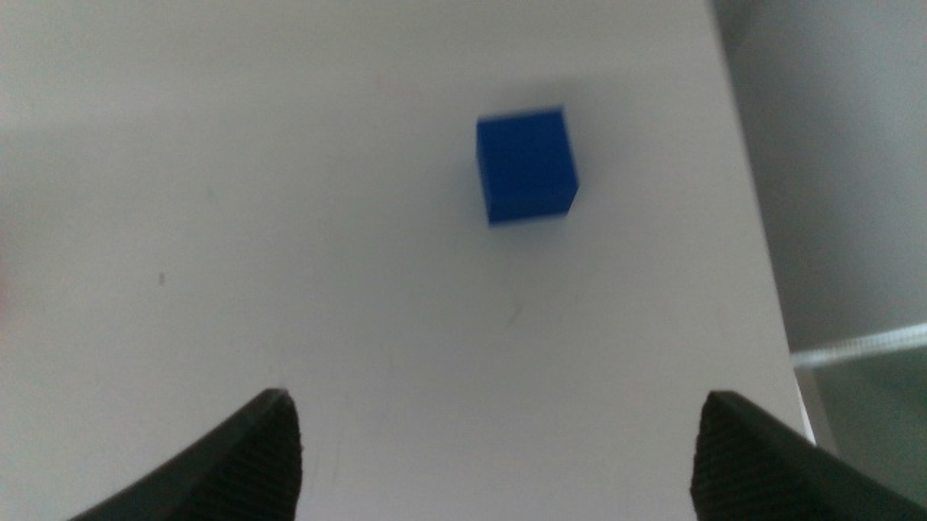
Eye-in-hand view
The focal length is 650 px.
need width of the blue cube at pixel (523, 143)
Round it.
Looks like 5 cm.

